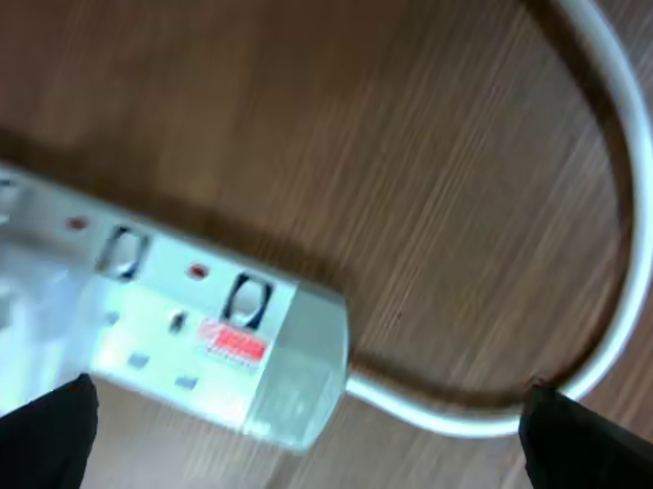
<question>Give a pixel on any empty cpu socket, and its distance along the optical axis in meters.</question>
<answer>Not in view.</answer>
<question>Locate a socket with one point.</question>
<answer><151, 306></answer>
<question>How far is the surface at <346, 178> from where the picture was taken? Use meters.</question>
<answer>0.191 m.</answer>
